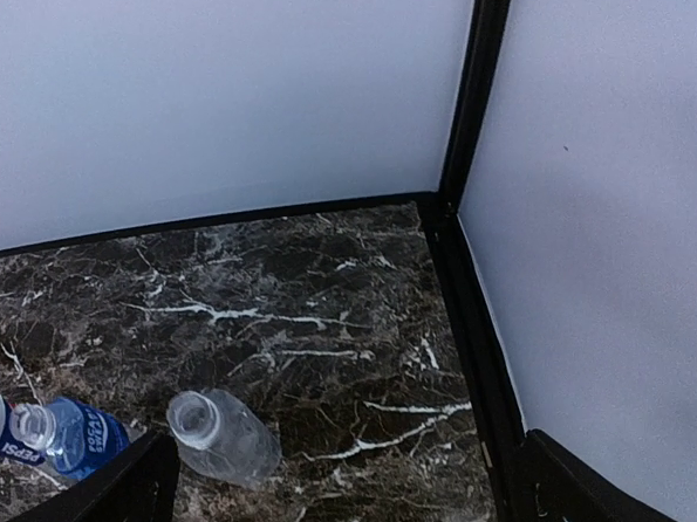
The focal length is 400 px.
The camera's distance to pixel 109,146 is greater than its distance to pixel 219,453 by 23 cm.
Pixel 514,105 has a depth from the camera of 39 cm.
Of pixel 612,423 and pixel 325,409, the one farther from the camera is pixel 325,409.
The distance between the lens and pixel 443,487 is 36 cm.
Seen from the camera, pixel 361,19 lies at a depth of 37 cm.
